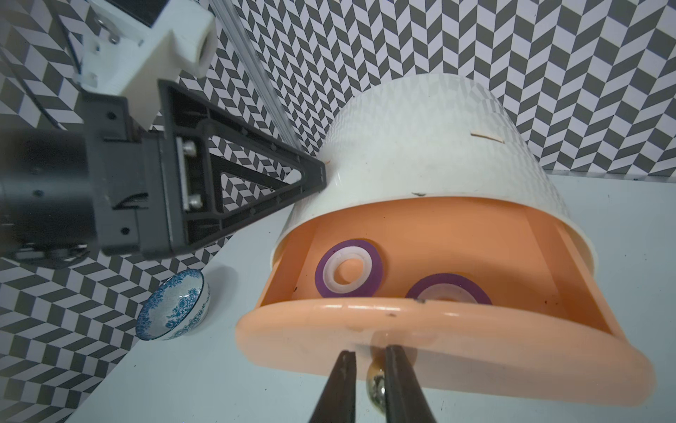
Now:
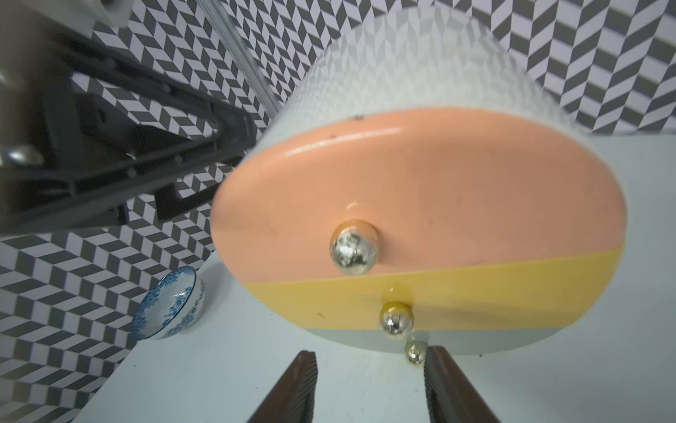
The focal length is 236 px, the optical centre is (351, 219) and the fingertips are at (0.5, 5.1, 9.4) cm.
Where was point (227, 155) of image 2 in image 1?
[307, 195]
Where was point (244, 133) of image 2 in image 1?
[319, 178]
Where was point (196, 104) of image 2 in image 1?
[288, 156]
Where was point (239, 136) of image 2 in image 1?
[316, 181]
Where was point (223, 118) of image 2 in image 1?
[307, 168]
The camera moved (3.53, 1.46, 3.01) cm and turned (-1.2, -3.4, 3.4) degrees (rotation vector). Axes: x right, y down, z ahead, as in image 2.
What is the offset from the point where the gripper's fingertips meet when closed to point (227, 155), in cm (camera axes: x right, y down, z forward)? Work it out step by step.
Match in image 1: (307, 195)
Lens distortion: small
With the camera's turn undone = (307, 195) rotated by (1.2, 3.4, -3.4) degrees = (320, 192)
Shift in x = 320 - 227 = 93 px
Pixels from centre = 320 - 351 = -31 px
Depth = (focal length * move right - pixels from centre * move ahead) / shift = (236 * 3.53 - (-31) * 3.01) / 93 = (833.08 - (-93.31)) / 93 = 926.39 / 93 = 10.0 cm
Right of the camera ~ -5.2 cm
Down from the camera ~ -2.5 cm
Offset = (right, down, depth) - fingertips = (-5.2, -2.5, 10.0) - (0.5, 5.1, 9.4) = (-5.7, -7.6, 0.6) cm
If I closed now, would that point be between the fingertips? no
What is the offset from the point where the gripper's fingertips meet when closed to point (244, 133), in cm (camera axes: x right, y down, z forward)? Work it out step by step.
Match in image 1: (319, 178)
Lens distortion: small
With the camera's turn undone = (319, 178) rotated by (1.2, 3.4, -3.4) degrees = (331, 175)
Shift in x = 331 - 244 = 87 px
Pixels from centre = 331 - 351 = -20 px
Depth = (focal length * move right - pixels from centre * move ahead) / shift = (236 * 3.53 - (-20) * 3.01) / 87 = (833.08 - (-60.2)) / 87 = 893.28 / 87 = 10.3 cm
Right of the camera ~ -4.7 cm
Down from the camera ~ -3.5 cm
Offset = (right, down, depth) - fingertips = (-4.7, -3.5, 10.3) - (0.5, 5.1, 9.4) = (-5.2, -8.6, 0.9) cm
If I closed now, would that point be between the fingertips? no
